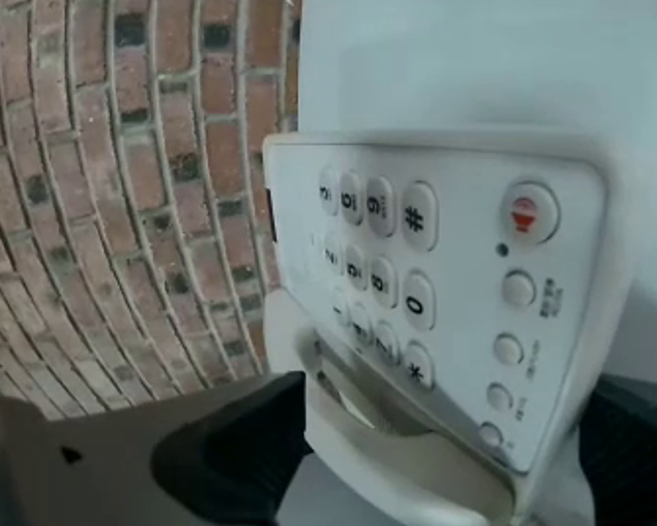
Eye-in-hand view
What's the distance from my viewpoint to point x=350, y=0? 20.4 cm
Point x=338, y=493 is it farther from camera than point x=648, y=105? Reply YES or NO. YES
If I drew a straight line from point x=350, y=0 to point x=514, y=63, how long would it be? 18.8 cm
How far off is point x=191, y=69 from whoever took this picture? 35.7 cm
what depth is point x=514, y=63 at 9.3 cm
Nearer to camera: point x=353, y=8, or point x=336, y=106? Point x=353, y=8
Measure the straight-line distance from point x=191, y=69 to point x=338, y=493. 91.1 cm
